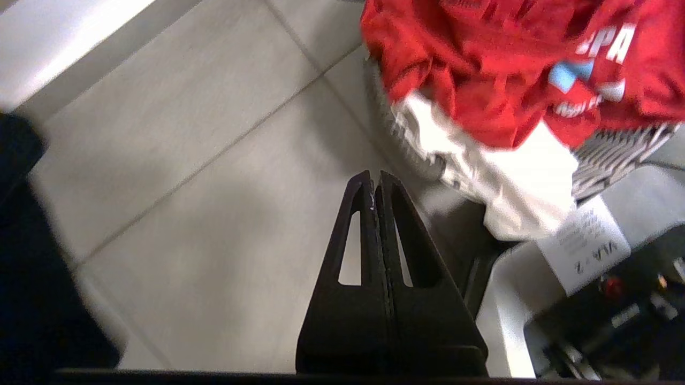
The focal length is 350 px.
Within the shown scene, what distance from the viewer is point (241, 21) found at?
25.18 inches

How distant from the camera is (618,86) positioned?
12.06 inches

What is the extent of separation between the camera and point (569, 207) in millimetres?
359

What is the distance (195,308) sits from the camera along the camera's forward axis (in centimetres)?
67.2

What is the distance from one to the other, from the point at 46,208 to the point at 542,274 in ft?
2.73

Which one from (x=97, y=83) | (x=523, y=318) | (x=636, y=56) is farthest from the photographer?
(x=97, y=83)

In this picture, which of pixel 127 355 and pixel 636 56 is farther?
pixel 127 355

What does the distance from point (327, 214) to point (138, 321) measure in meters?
0.41

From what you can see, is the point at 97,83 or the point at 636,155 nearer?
the point at 636,155

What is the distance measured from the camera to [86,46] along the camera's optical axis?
21.32 inches

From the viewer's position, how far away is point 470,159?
36.7 centimetres

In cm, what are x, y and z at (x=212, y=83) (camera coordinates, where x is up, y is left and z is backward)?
(19.8, 23.9, -64.6)

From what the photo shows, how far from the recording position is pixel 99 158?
642 mm

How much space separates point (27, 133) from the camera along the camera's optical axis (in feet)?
1.97

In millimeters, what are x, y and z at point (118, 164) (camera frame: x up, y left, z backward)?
(49, 413, -646)

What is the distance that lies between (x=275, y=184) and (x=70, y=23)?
37.7 cm

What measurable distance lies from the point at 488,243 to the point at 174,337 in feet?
1.95
